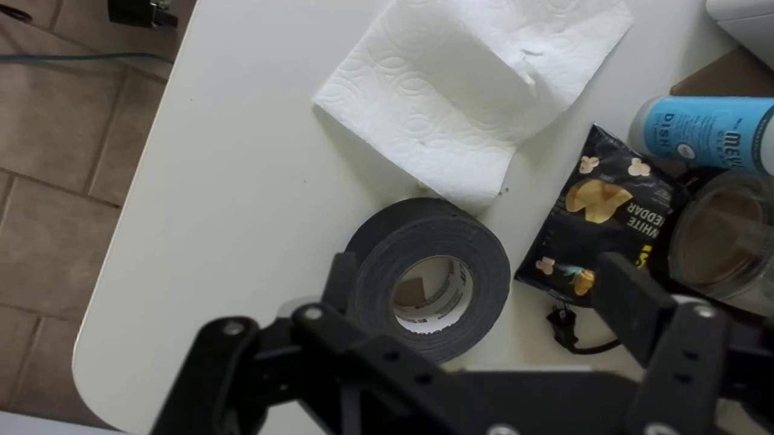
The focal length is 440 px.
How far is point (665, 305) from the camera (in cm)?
12.5
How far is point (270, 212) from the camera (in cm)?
38.8
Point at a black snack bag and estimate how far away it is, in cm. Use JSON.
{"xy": [595, 217], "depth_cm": 43.1}
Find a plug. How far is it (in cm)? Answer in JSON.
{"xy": [564, 323], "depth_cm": 50.3}
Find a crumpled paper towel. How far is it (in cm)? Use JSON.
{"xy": [448, 103], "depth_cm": 39.8}
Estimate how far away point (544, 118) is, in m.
0.414
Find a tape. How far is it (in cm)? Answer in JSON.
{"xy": [432, 238], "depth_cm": 37.1}
